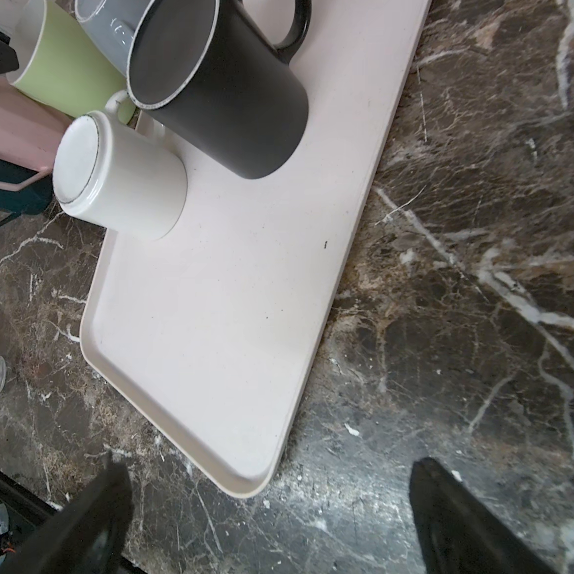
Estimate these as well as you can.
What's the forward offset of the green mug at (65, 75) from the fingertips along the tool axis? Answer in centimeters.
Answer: ~30.5 centimeters.
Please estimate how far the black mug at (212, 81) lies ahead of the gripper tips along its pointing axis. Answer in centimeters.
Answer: ~14.7 centimeters.
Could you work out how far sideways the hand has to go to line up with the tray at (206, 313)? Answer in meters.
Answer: Left 0.054 meters.
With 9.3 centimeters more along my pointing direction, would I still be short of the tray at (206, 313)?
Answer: Yes.
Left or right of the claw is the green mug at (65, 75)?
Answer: Left.
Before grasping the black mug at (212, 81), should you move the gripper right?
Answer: No.
